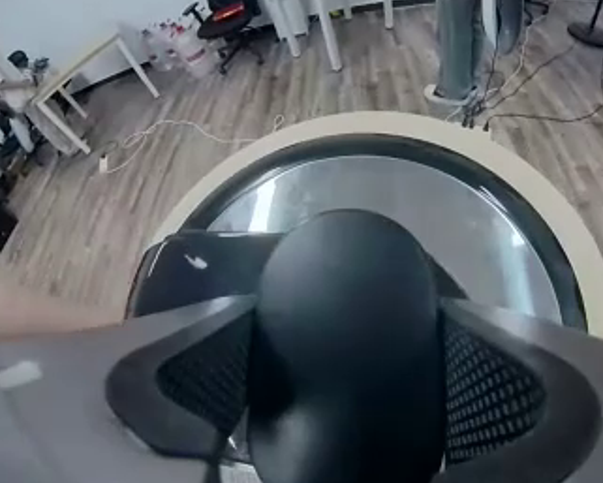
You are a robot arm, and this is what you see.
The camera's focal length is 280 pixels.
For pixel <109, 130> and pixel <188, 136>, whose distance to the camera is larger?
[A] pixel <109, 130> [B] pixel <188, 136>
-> A
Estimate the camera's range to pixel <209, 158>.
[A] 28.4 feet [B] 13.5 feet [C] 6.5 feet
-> C
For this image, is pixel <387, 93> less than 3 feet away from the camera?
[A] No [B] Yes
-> A
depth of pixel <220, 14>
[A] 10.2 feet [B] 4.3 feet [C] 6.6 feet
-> C
